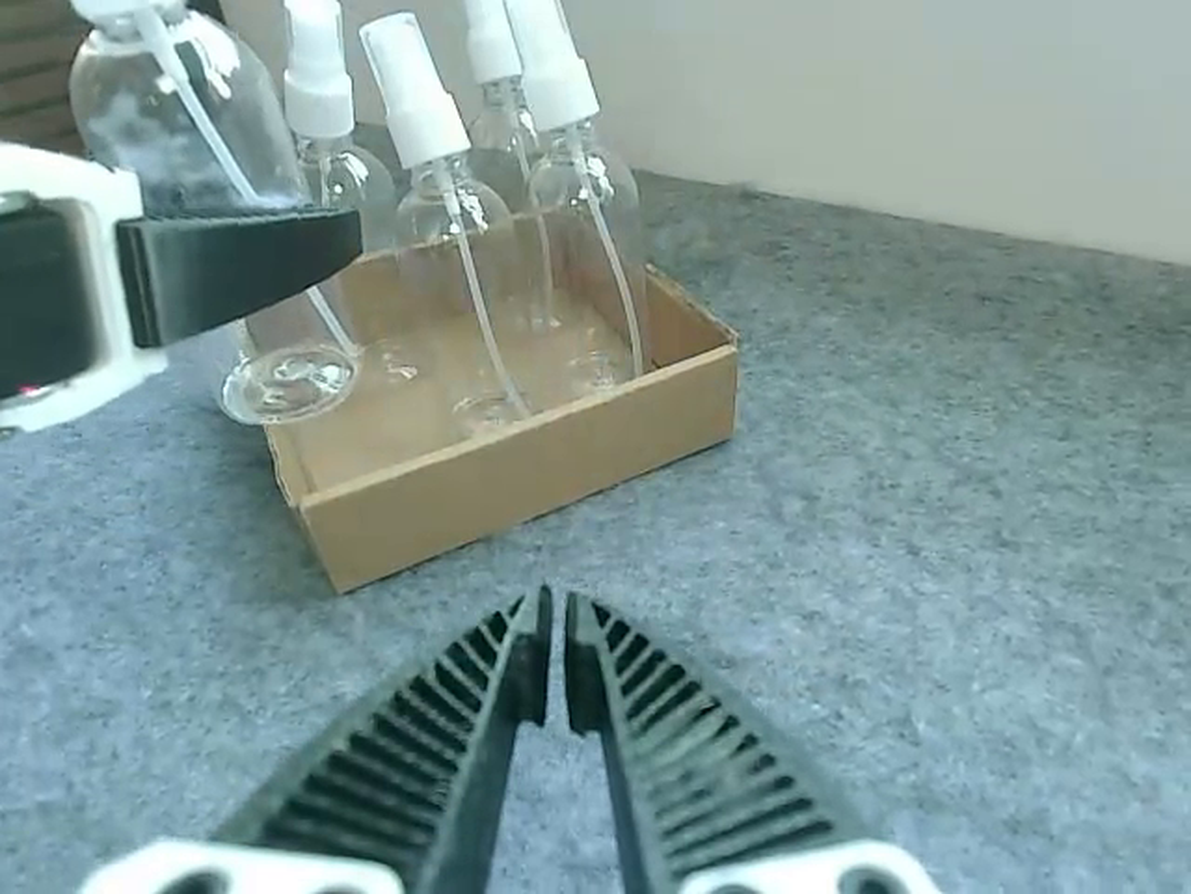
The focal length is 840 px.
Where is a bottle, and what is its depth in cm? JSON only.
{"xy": [585, 196], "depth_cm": 28.4}
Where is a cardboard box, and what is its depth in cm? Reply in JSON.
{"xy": [386, 492], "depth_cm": 25.2}
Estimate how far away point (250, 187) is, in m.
0.188
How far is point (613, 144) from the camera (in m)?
0.519
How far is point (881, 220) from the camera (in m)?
0.437
